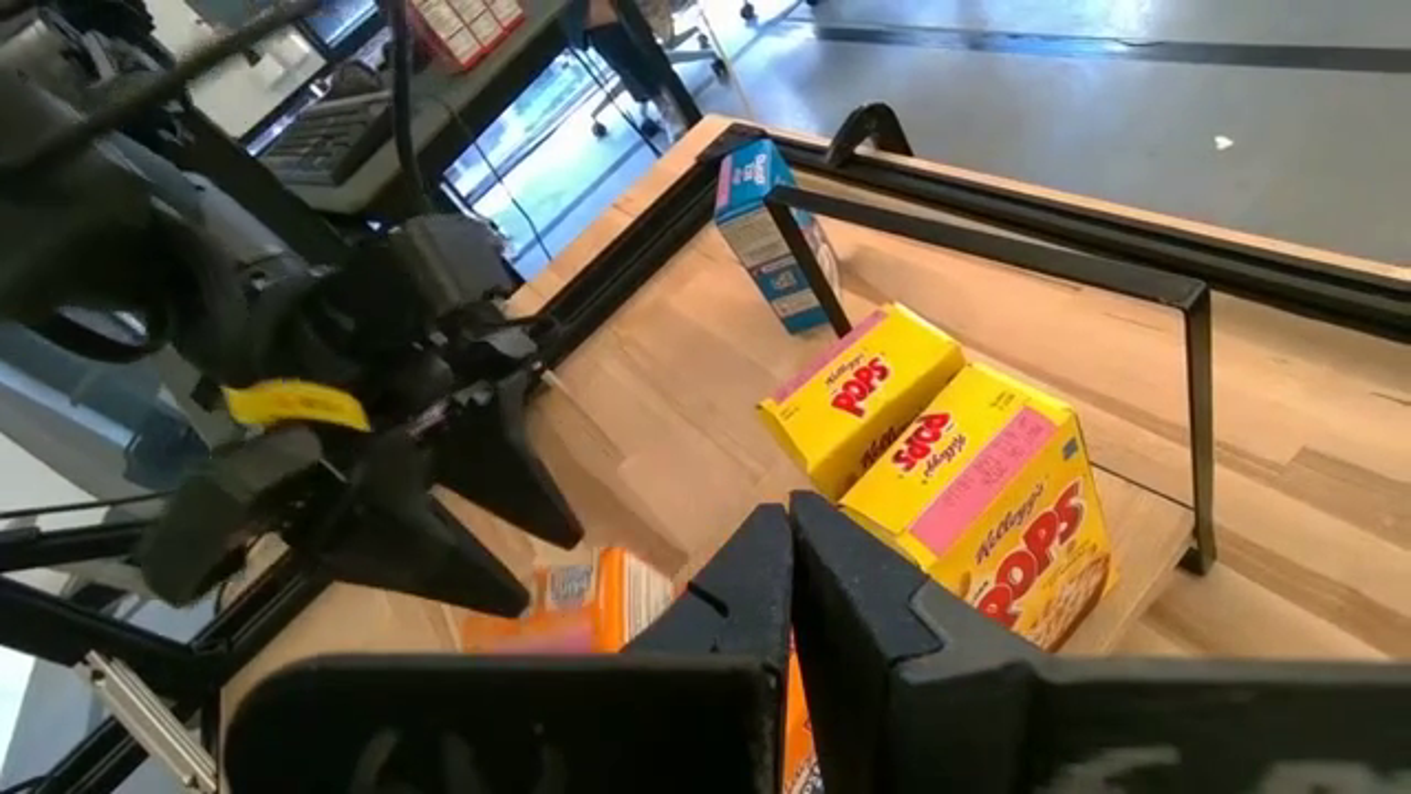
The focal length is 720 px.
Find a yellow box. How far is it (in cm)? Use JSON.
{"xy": [841, 411], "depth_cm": 26.3}
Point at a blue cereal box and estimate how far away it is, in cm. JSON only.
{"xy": [752, 166], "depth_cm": 49.7}
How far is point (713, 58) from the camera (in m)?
3.232
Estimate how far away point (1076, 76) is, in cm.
205.4
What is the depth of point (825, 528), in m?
0.090
